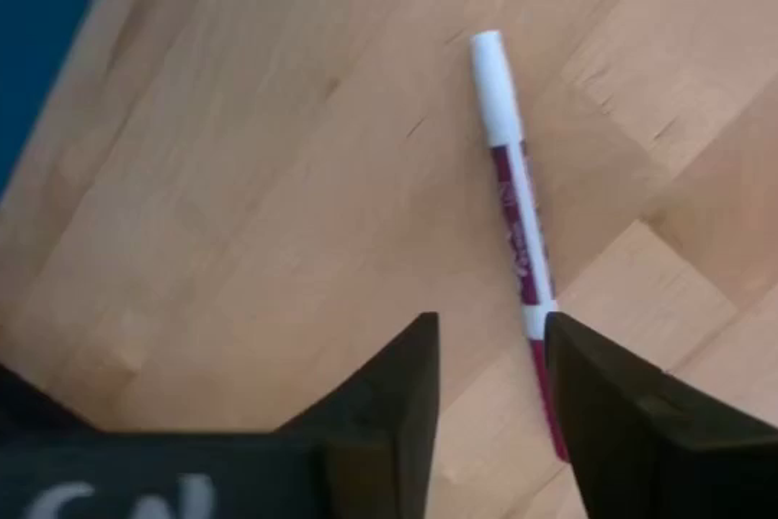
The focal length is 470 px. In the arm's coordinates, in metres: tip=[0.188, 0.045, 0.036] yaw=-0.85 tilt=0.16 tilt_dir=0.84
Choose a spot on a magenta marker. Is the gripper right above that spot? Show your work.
Magenta marker: at (513, 231)
Where the gripper would land: (477, 286)
Gap right in the image: about 0.010 m
Gap up in the image: about 0.019 m
Image right, in the arm's axes = (cos(yaw), sin(yaw)) = (cos(-0.85), sin(-0.85)) = (0.660, -0.751)
Image up, in the arm's axes = (-sin(yaw), cos(yaw)) = (0.751, 0.660)
Move = gap right * image right + gap up * image up = 0.010 * (0.660, -0.751) + 0.019 * (0.751, 0.660) = (0.021, 0.005) m
New position = tip + move = (0.188, 0.045) + (0.021, 0.005) = (0.209, 0.050) m
Distance to move = sqrt(0.021^2 + 0.005^2) = 0.022 m
Lined up (within 0.02 m)? 0.022 >= 0.02, so no
